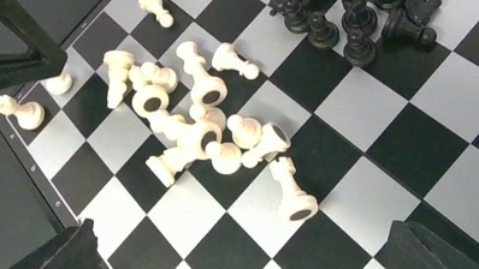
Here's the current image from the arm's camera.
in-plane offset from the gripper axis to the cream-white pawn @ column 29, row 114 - 5 inches left; 3 inches down
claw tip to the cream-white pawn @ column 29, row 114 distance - 9 inches
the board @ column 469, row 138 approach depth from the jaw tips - 4 inches
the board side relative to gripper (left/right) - Right
